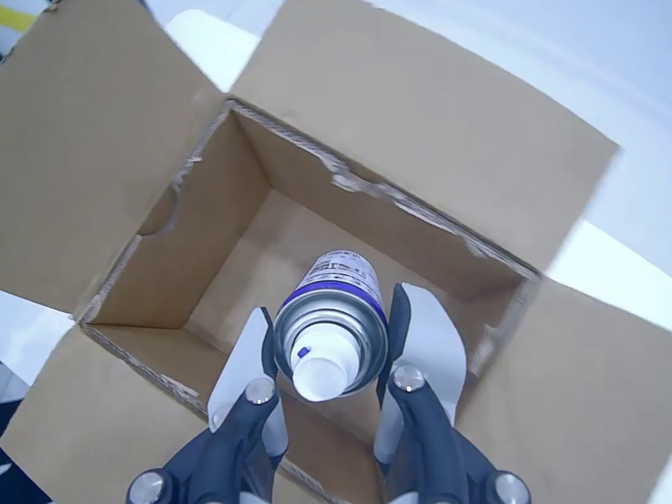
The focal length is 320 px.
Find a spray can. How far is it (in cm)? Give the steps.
Pixel: (333, 318)
Opposite edges: (274, 338), (385, 313)
Span in the image = √((385 − 274)² + (338 − 313)²) = 114 px
Physical span ≈ 3.8 cm
Depth = focal length × physical span / span in the image = 320 × 3.8 / 114 = 10.7 cm
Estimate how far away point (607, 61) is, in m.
1.130
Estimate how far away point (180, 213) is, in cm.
29.8
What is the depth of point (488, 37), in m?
1.165
